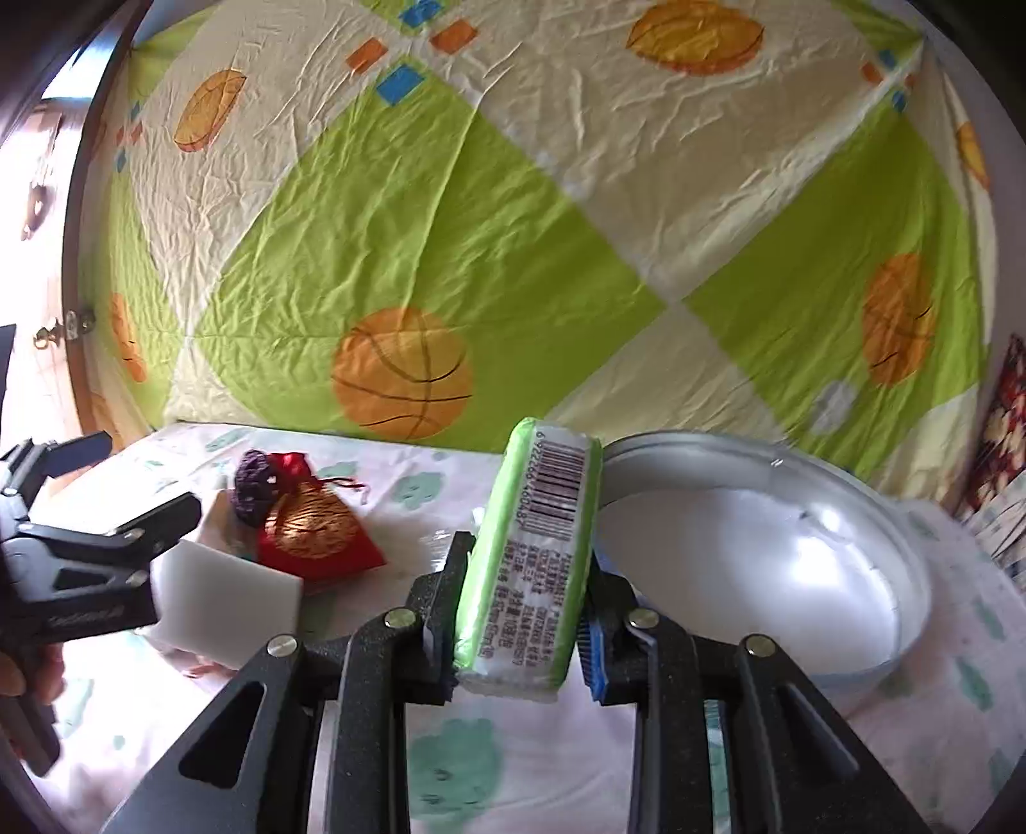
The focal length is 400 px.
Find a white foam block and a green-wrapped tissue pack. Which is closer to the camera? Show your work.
White foam block: pixel (222, 606), depth ≈ 14.1 cm
Green-wrapped tissue pack: pixel (521, 598), depth ≈ 8.0 cm
Compare the depths: 8.0 < 14.1
Closer: green-wrapped tissue pack
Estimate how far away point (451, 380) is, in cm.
37.1
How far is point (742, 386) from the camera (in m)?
0.35
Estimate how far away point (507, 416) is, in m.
0.40
